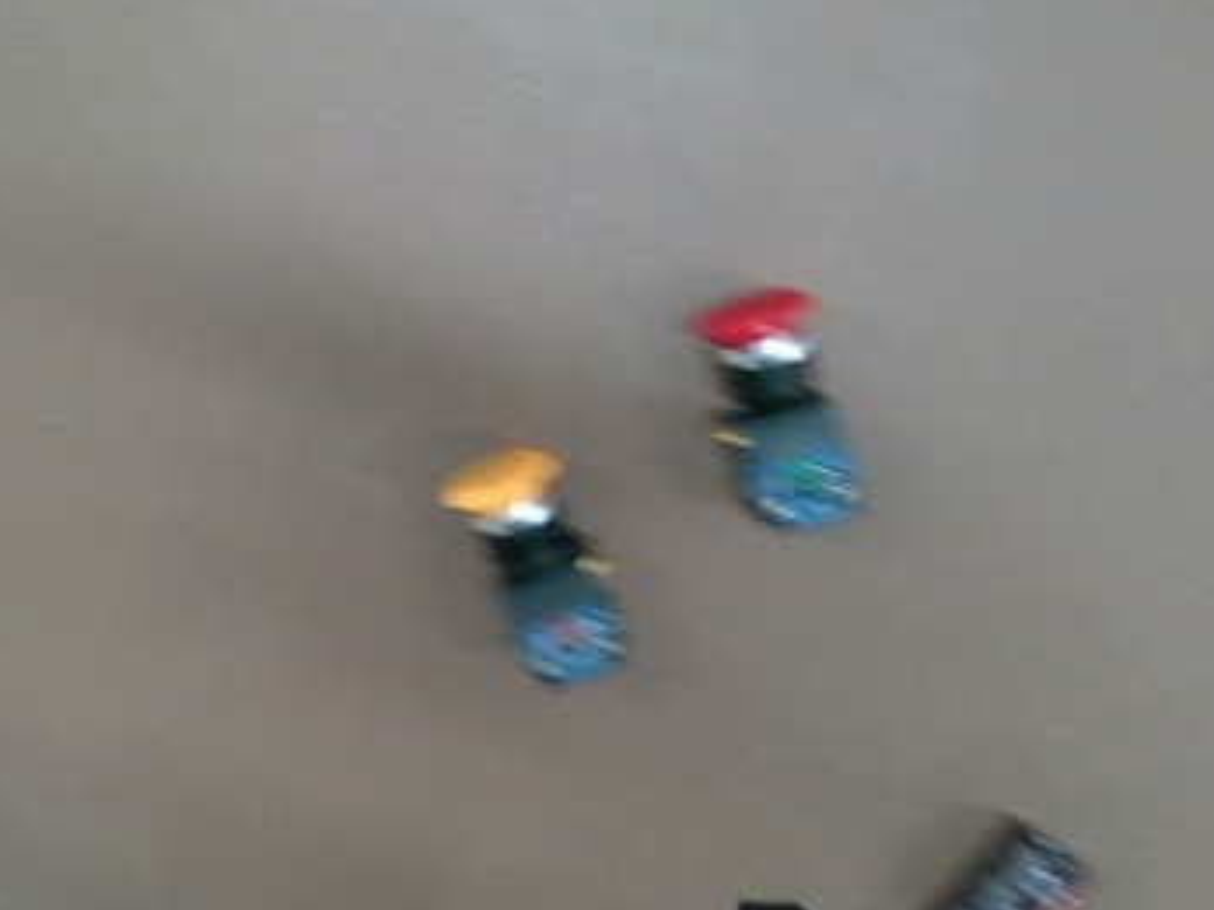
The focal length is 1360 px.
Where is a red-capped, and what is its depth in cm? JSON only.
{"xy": [774, 313], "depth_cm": 44.9}
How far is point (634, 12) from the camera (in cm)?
45.5
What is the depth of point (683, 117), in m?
0.46
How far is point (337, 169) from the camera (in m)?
0.47
